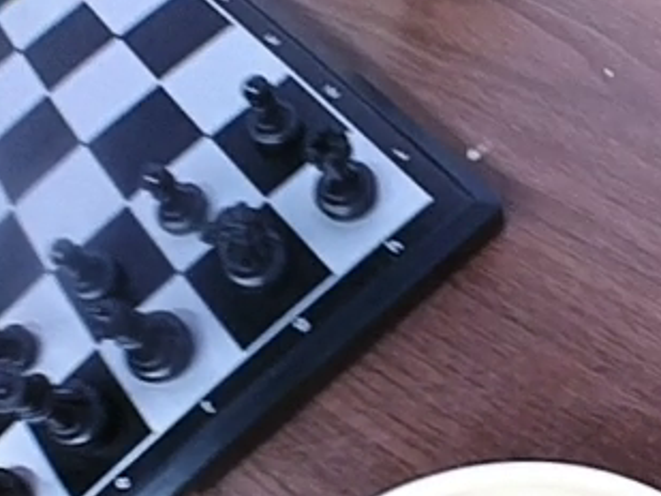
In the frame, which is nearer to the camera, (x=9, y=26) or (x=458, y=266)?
(x=458, y=266)

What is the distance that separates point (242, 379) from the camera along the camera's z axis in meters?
0.184

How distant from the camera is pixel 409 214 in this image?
0.633 feet

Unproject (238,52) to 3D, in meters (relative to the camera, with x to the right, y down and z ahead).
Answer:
(-0.031, -0.064, 0.231)

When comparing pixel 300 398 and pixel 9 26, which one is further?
pixel 9 26

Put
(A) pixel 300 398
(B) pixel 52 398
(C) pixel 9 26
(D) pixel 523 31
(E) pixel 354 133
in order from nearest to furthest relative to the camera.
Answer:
(B) pixel 52 398 < (A) pixel 300 398 < (E) pixel 354 133 < (D) pixel 523 31 < (C) pixel 9 26

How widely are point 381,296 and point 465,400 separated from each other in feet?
0.116

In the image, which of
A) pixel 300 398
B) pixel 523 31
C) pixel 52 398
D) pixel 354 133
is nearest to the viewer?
pixel 52 398

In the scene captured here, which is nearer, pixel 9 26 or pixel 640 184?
pixel 640 184

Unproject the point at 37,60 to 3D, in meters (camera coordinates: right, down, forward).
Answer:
(-0.110, -0.070, 0.252)

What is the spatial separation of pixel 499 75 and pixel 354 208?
0.073m

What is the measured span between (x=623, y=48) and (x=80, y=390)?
19.7cm

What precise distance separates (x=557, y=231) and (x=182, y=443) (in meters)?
0.118

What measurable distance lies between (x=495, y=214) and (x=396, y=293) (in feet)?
0.112

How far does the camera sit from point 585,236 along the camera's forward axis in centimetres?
19.7

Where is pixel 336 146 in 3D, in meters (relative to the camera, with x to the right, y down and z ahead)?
(0.001, -0.025, 0.177)

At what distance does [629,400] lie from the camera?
17.5 centimetres

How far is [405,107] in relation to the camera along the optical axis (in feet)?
0.745

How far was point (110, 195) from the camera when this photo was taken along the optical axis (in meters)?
0.217

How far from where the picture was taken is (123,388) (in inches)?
7.48

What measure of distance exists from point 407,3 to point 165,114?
9.2cm

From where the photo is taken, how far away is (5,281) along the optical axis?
0.213 metres

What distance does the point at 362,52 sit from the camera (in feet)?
0.788
